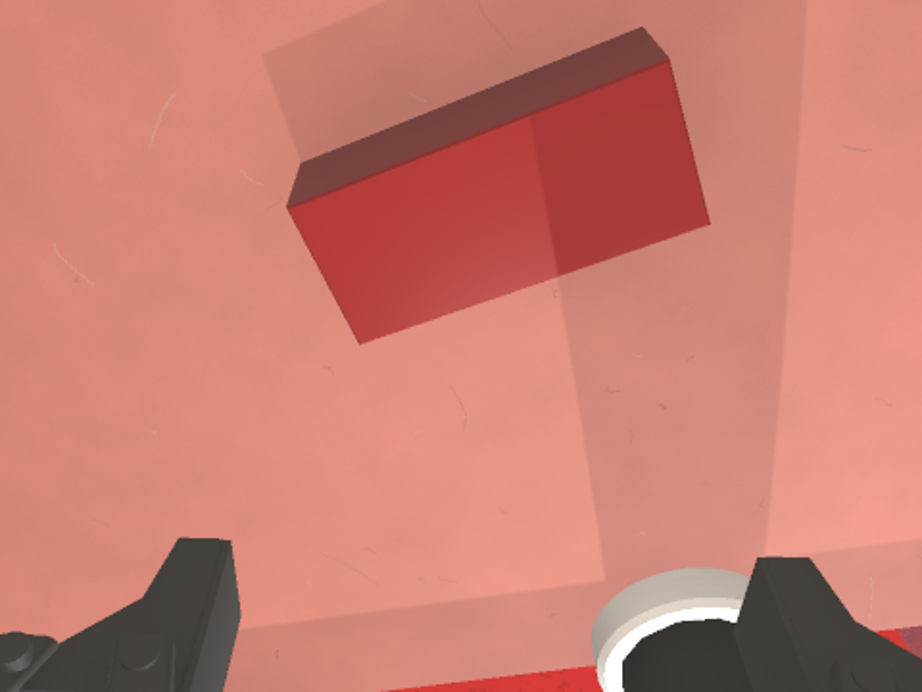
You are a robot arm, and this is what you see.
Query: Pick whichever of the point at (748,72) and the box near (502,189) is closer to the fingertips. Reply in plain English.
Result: Of the point at (748,72) and the box near (502,189), the fingers are closer to the box near (502,189).
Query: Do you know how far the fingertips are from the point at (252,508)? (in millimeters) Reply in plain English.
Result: The gap from the gripper tips to the point at (252,508) is around 269 mm.
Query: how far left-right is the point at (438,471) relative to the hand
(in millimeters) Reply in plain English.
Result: The off-center distance of the point at (438,471) from the gripper centerline is 6 mm left.
